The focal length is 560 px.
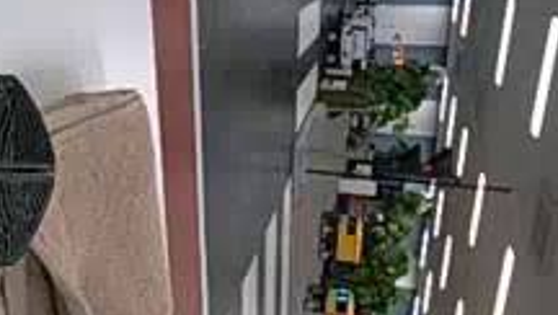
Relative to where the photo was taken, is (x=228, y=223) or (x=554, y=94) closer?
(x=228, y=223)

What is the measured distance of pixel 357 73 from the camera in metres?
9.770

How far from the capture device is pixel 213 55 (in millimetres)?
3564

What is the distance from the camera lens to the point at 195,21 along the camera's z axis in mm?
3162

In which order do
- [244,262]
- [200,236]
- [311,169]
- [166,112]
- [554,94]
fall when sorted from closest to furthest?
[166,112] → [200,236] → [244,262] → [554,94] → [311,169]

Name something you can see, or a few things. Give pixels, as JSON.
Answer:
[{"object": "towel", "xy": [114, 238]}]

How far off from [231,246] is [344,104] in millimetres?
5098

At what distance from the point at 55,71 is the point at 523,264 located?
678.2cm

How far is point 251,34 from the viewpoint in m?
4.483

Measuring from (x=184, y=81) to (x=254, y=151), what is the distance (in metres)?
1.890

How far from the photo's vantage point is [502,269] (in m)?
7.338

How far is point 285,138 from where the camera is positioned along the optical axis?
633.5 centimetres

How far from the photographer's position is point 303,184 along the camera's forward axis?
7.749 meters

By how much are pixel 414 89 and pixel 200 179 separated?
22.862ft

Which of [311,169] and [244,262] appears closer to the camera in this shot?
[244,262]

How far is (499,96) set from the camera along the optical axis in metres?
8.557

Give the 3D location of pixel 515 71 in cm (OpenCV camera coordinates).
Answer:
(315.3, -115.8, 774.4)

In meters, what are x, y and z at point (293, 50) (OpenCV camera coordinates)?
(0.148, -1.209, 6.382)
